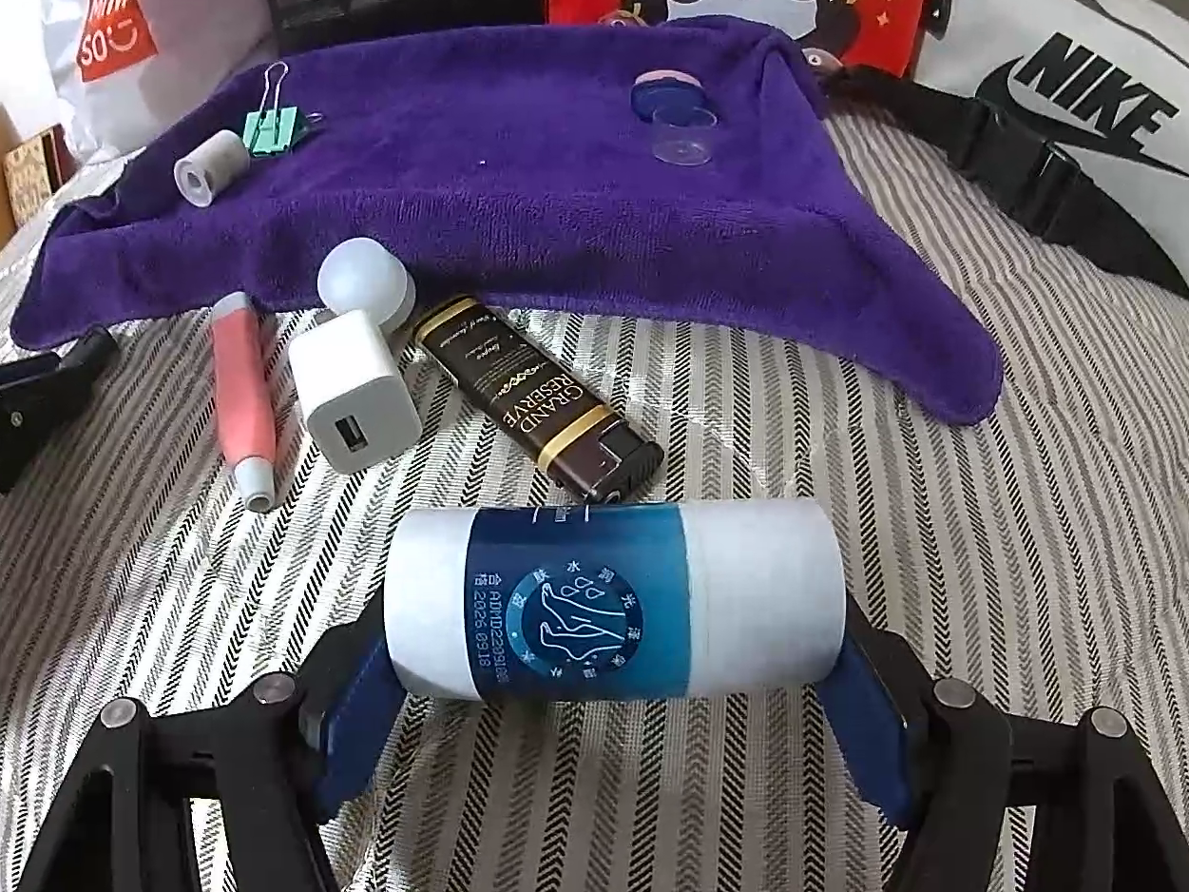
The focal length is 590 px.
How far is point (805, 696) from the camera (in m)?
0.104
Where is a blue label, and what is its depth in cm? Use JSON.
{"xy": [579, 599], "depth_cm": 8.5}
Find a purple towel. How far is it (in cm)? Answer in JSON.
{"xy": [494, 153], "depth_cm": 23.3}
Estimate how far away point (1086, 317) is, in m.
0.184
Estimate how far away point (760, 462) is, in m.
0.140
